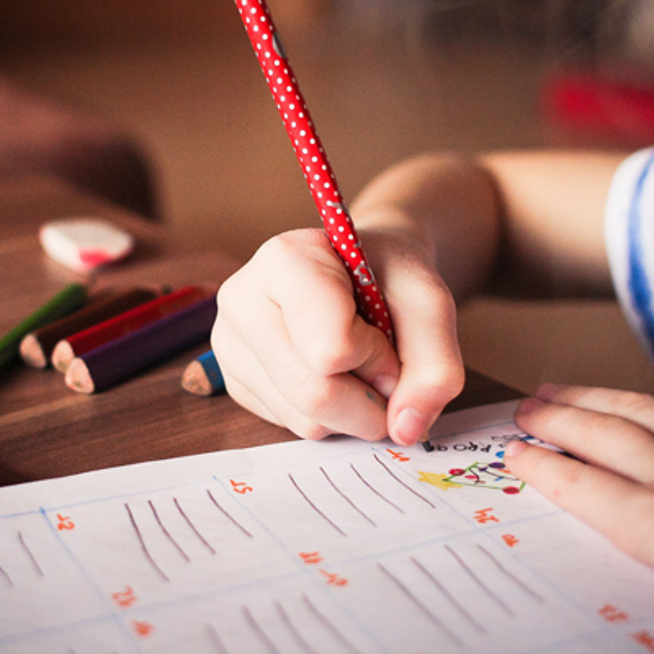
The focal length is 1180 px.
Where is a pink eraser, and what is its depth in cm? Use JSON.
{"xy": [85, 242], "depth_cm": 40.5}
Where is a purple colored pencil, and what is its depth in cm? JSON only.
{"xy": [143, 347], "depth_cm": 32.7}
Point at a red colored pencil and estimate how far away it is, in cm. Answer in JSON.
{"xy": [125, 324], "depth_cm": 33.3}
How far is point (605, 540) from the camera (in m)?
0.263
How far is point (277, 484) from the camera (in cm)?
28.1
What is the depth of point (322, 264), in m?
0.281
